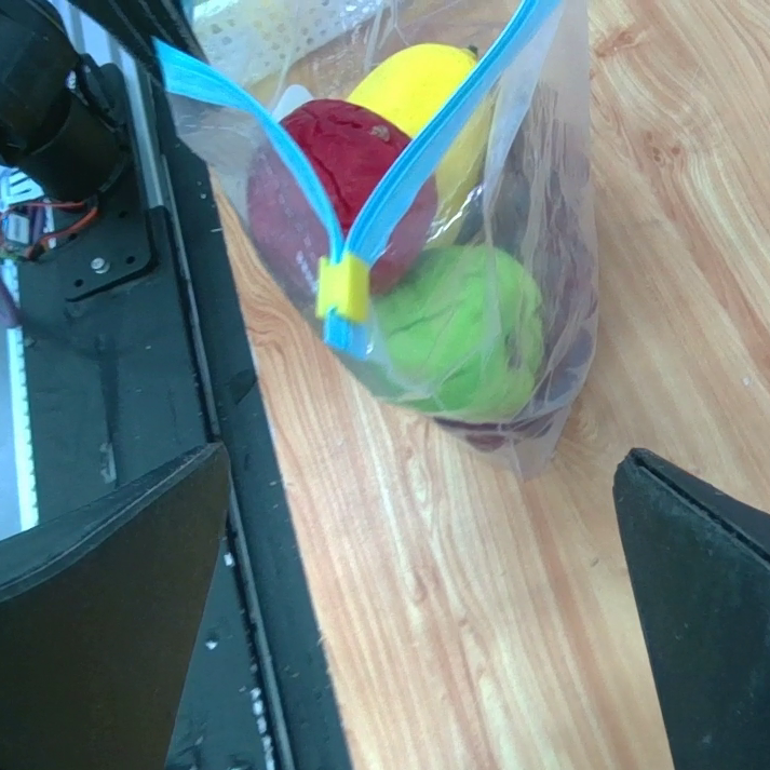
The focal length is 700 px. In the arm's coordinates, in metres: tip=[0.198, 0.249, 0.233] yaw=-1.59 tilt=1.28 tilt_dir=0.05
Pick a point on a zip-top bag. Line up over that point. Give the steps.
Zip-top bag: pixel (434, 316)
Spot straight below the gripper: (510, 583)
Offset right in the picture: about -0.004 m
Offset up in the picture: about 0.058 m
Picture right, in the arm's axes = (cos(yaw), sin(yaw)) = (cos(-1.59), sin(-1.59)) = (-0.019, -1.000)
Picture up, in the arm's axes = (-sin(yaw), cos(yaw)) = (1.000, -0.019)
Move = offset right * picture right + offset up * picture up = -0.004 * (-0.019, -1.000) + 0.058 * (1.000, -0.019) = (0.058, 0.003) m
Goal = tip + move = (0.198, 0.249) + (0.058, 0.003) = (0.256, 0.252) m
Length of the move = sqrt(0.058^2 + 0.003^2) = 0.058 m
Lined up before moving (within 0.02 m)? 0.058 >= 0.02, so no
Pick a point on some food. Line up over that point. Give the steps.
Food: pixel (353, 144)
Spot straight below the gripper: (510, 583)
Offset right in the picture: about -0.025 m
Offset up in the picture: about 0.112 m
Picture right, in the arm's axes = (cos(yaw), sin(yaw)) = (cos(-1.59), sin(-1.59)) = (-0.019, -1.000)
Picture up, in the arm's axes = (-sin(yaw), cos(yaw)) = (1.000, -0.019)
Move = offset right * picture right + offset up * picture up = -0.025 * (-0.019, -1.000) + 0.112 * (1.000, -0.019) = (0.112, 0.023) m
Goal = tip + move = (0.198, 0.249) + (0.112, 0.023) = (0.310, 0.272) m
Length of the move = sqrt(0.112^2 + 0.023^2) = 0.114 m
Lined up before moving (within 0.02 m)? 0.114 >= 0.02, so no
